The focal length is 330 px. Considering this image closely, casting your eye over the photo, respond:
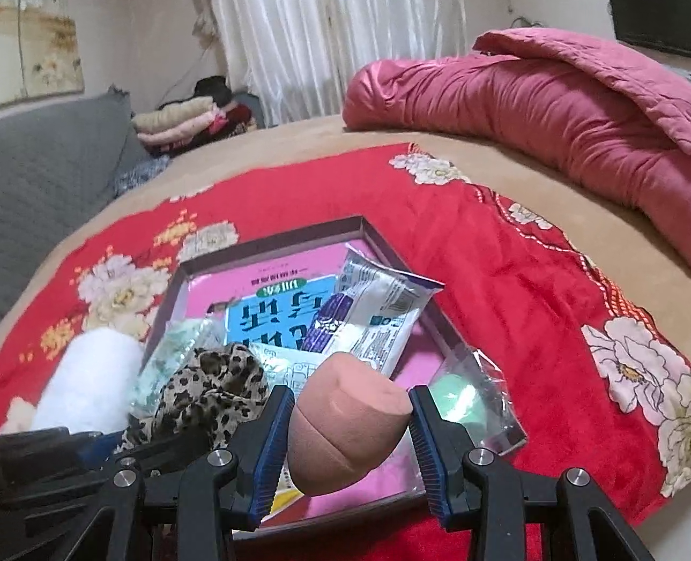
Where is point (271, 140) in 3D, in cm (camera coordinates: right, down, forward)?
(-29.9, -57.3, 123.7)

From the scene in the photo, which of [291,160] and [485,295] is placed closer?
[485,295]

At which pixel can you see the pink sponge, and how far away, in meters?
(348,423), 0.093 meters

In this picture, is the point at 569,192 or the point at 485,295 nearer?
the point at 485,295

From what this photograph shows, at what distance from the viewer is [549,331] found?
217mm

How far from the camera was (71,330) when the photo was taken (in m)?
0.346

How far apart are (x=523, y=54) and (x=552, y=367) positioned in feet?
2.523

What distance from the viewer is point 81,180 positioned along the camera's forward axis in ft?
3.218

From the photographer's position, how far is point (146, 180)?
49.46 inches

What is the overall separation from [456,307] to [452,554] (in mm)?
185

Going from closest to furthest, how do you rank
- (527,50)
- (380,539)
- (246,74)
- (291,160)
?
(380,539), (527,50), (291,160), (246,74)

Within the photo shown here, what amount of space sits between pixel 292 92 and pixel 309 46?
1.477 feet

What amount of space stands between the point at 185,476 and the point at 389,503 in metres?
0.098

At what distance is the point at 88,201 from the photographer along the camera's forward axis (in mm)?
1014

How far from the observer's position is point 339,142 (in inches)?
37.01

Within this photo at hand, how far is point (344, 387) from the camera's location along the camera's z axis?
3.92 inches

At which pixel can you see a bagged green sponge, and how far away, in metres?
[458, 401], 0.153 metres

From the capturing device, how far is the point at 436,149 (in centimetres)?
73.3

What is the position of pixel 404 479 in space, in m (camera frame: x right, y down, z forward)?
(0.032, 0.107, 0.154)
